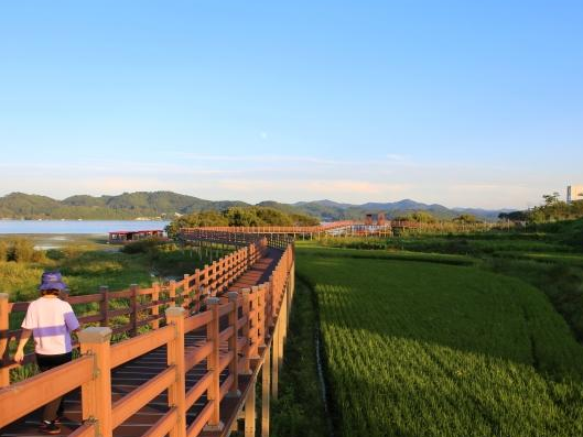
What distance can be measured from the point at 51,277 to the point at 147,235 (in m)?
76.7

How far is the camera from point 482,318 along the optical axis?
1700 centimetres

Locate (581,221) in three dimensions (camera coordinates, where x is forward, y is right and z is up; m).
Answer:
(54.36, 29.25, -0.35)

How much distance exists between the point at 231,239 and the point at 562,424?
1103 inches

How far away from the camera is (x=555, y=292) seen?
23484 millimetres

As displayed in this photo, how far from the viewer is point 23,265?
36.7 m

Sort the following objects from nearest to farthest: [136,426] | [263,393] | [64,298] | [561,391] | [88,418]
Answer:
1. [88,418]
2. [136,426]
3. [64,298]
4. [263,393]
5. [561,391]

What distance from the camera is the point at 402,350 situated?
13.0 meters

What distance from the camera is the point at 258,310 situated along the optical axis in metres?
8.69

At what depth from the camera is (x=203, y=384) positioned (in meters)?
4.86

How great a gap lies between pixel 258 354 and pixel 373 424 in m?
2.22

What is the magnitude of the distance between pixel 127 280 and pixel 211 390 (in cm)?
2468

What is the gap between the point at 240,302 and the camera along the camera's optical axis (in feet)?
24.3

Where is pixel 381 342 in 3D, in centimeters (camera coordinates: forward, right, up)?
(1368, 229, -316)

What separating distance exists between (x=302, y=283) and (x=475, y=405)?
1641 cm

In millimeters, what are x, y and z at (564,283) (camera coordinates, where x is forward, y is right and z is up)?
(24819, 12592, -3001)

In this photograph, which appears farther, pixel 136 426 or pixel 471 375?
pixel 471 375

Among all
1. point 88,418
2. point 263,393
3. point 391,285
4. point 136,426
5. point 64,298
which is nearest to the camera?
point 88,418

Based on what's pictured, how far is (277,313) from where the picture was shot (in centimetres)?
1183

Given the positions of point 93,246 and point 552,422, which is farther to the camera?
point 93,246

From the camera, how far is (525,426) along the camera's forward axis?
870 cm

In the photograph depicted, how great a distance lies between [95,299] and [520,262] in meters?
30.0
